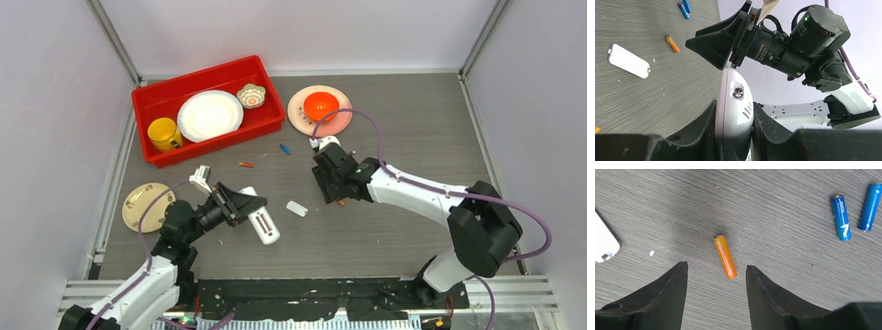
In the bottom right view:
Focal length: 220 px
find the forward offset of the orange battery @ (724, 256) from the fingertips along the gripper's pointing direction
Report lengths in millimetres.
Still 33 millimetres.
